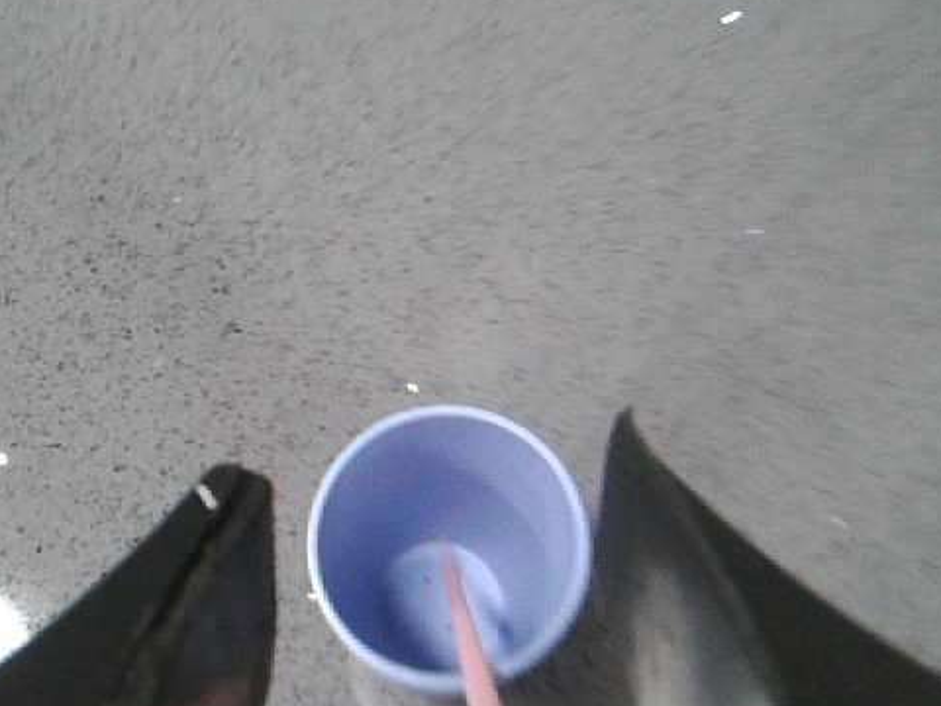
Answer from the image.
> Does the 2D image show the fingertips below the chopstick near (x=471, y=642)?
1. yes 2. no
2. no
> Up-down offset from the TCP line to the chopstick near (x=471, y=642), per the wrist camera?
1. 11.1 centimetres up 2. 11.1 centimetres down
2. 11.1 centimetres down
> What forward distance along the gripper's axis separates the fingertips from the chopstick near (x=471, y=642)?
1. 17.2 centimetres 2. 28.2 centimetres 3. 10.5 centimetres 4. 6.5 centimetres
3. 10.5 centimetres
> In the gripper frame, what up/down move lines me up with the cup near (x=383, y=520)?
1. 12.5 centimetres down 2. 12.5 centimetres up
1. 12.5 centimetres down
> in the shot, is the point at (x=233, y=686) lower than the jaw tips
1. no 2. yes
2. yes
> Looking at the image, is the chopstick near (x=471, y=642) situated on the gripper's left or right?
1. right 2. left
1. right
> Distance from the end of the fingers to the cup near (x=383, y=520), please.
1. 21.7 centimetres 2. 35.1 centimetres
1. 21.7 centimetres
